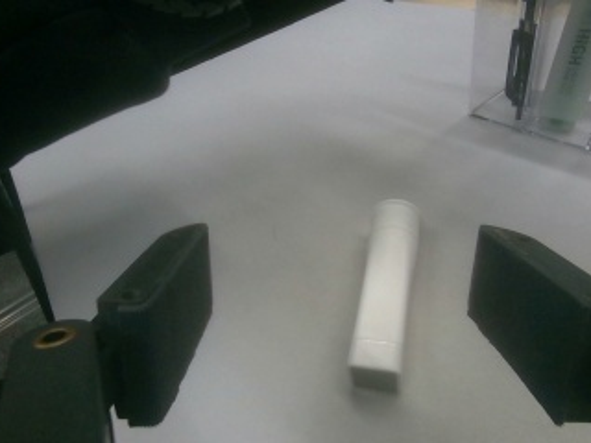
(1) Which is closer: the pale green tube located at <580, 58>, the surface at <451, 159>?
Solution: The pale green tube located at <580, 58>
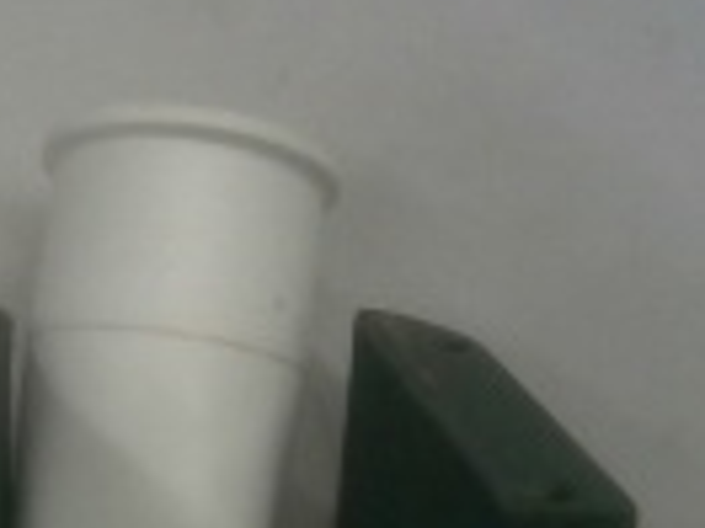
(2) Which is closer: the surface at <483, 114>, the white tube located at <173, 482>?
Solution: The white tube located at <173, 482>
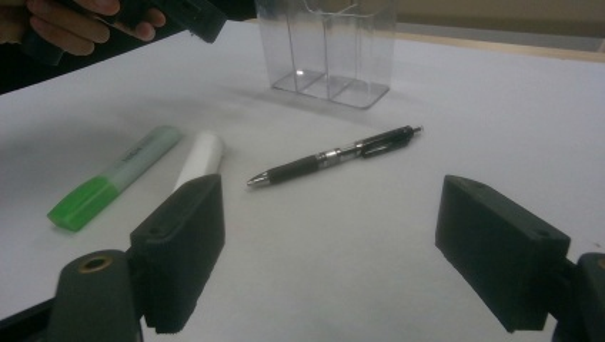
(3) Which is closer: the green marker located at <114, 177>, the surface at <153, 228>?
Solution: The surface at <153, 228>
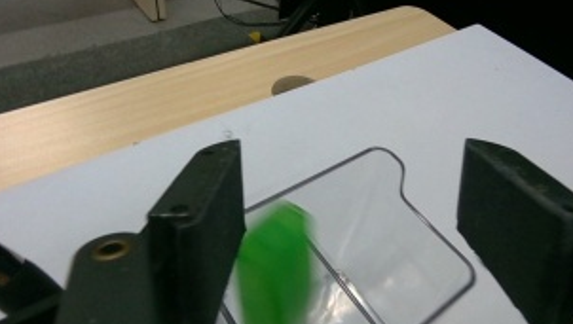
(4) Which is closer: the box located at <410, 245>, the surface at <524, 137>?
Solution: The box located at <410, 245>
